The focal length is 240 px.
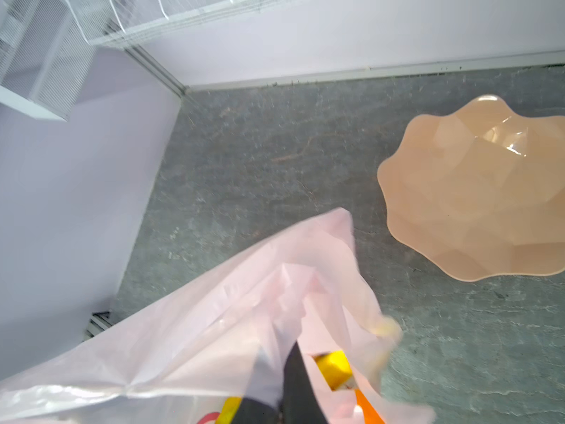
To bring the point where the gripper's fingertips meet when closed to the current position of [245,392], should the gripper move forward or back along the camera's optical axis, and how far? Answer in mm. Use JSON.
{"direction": "back", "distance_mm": 32}

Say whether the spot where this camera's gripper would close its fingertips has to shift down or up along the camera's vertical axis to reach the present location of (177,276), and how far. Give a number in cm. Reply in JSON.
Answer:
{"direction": "down", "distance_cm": 10.3}

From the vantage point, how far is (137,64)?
2.217 feet

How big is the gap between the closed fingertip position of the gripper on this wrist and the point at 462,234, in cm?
39.4

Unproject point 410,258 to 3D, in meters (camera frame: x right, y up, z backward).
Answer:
(0.213, -0.073, -0.407)

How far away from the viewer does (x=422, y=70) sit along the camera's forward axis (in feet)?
1.531

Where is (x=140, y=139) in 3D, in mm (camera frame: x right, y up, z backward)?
(-437, 209, -711)

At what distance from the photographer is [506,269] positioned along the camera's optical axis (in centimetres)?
31.9

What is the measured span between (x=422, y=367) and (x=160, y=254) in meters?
0.618

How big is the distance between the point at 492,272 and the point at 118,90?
0.894m

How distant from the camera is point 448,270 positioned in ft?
1.090

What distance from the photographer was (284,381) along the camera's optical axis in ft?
0.225

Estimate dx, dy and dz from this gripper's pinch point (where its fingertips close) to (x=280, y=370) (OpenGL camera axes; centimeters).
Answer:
(0.2, 0.5, 2.5)

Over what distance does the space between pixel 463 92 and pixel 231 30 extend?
482 mm

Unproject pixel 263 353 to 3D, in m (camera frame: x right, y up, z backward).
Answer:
(-0.006, -0.043, -0.078)

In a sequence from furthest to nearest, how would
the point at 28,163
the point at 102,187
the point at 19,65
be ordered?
the point at 102,187 → the point at 28,163 → the point at 19,65

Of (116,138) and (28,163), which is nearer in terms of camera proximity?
(28,163)

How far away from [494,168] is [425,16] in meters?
0.252

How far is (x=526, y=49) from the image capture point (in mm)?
390

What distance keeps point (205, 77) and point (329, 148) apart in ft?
1.518

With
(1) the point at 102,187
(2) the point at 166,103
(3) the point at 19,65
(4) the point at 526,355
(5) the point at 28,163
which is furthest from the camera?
(2) the point at 166,103

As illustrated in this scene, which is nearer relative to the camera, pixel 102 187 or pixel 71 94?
pixel 71 94

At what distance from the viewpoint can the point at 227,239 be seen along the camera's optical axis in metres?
0.563

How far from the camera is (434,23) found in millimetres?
392

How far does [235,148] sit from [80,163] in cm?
40.3

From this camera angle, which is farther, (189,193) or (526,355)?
(189,193)

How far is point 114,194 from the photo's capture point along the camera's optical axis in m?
0.674
